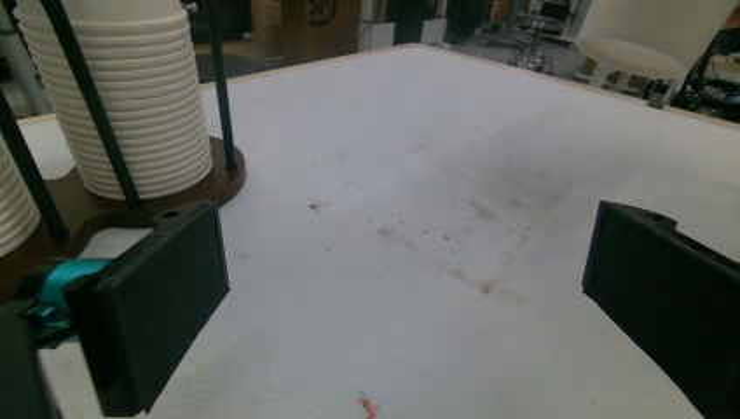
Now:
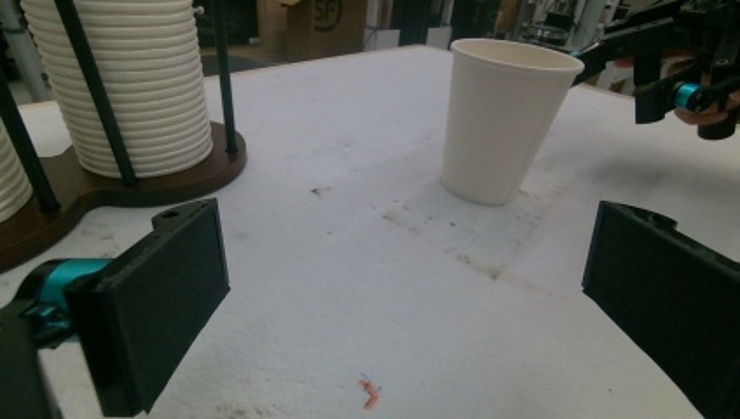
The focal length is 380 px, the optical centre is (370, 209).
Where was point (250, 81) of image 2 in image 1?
[247, 88]
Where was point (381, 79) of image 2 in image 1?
[376, 84]
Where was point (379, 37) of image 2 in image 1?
[374, 31]
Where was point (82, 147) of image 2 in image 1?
[86, 167]
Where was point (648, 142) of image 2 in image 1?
[640, 143]
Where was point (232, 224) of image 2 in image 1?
[234, 243]
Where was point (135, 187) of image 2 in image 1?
[139, 209]
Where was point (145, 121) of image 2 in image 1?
[147, 145]
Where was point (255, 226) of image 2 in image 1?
[256, 244]
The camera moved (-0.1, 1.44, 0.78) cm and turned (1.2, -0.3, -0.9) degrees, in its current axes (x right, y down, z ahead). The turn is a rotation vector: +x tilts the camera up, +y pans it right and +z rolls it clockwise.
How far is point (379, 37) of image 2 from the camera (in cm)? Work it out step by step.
Match in image 1: (374, 31)
Lens distortion: small
Corrected for the turn = (374, 31) rotated by (-1.2, 0.3, 0.9) degrees = (379, 41)
Shift in y = 41 - 37 = 4 px, too small to triangulate
Depth: about 215.6 cm
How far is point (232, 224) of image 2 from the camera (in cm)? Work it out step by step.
Match in image 1: (234, 243)
Lens distortion: small
Corrected for the turn = (234, 243) rotated by (-1.2, 0.3, 0.9) degrees = (235, 249)
Shift in y = 249 - 224 = 25 px
Pixels from centre = 249 - 209 = 40 px
Depth = (focal length * move down - pixels from centre * move ahead) / shift = (380 * 1.44 - 40 * 0.78) / 25 = (547.2 - 31.2) / 25 = 516 / 25 = 20.6 cm
